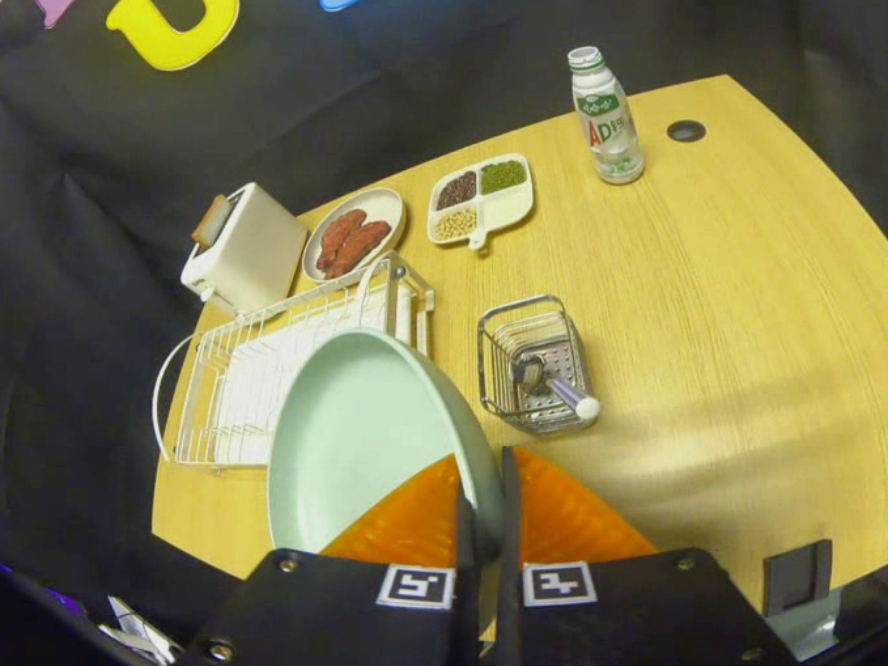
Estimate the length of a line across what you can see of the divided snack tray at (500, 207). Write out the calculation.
Actual size ≈ 15.7 cm
Edge pixels: (427, 226), (531, 183)
Apparent size = √((531 - 427)² + (226 - 183)²) = 113 px
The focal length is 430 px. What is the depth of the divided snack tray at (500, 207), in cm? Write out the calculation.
Depth = focal length · actual size / apparent size = 430 · 15.7 / 113 = 59.7 cm
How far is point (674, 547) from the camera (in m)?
0.252
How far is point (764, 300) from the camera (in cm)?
34.6
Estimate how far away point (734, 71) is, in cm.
65.3
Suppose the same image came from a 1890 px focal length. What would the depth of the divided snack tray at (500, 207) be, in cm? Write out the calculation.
Depth = focal length · actual size / apparent size = 1890 · 15.7 / 113 = 262.6 cm
